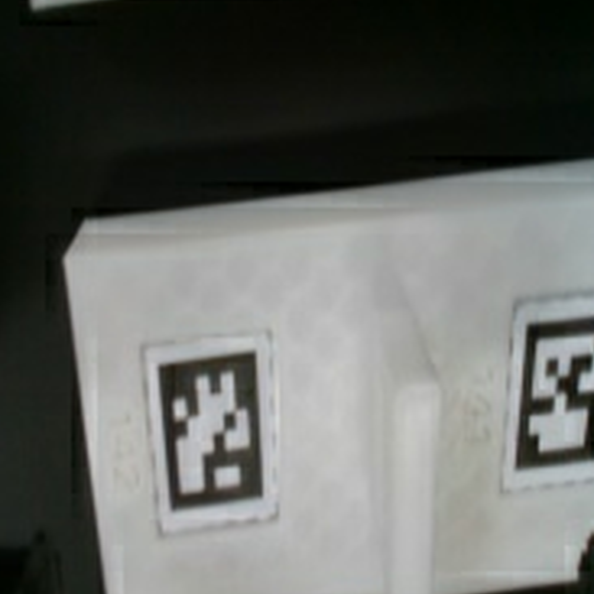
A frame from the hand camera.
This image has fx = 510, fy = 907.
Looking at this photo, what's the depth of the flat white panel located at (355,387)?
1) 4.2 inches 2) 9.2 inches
1

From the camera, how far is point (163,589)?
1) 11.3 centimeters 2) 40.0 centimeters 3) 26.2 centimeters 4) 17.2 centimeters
1

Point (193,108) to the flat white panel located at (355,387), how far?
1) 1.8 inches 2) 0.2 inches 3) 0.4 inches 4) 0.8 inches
1

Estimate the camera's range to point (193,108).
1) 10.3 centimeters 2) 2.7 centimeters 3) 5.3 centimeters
1

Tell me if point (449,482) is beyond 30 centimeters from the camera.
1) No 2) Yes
1

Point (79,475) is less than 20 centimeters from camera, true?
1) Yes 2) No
1

